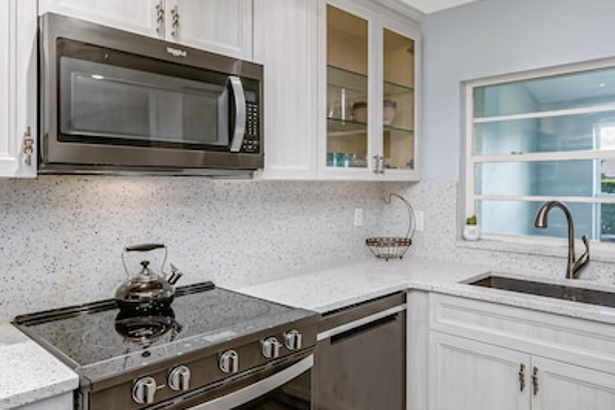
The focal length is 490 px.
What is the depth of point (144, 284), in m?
1.730
